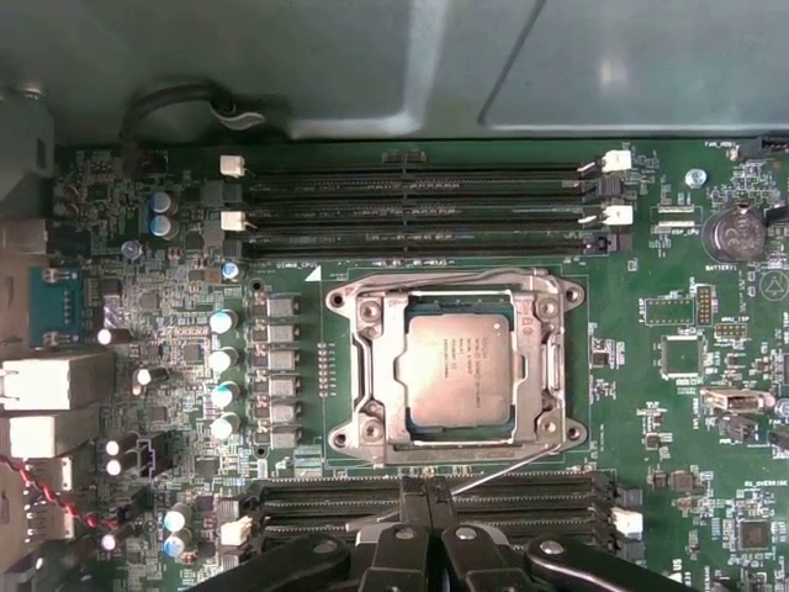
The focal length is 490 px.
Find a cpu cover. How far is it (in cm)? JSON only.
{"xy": [543, 371], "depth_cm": 18.9}
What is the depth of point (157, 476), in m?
0.194
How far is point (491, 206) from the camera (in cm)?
19.3
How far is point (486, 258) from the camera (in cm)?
19.4
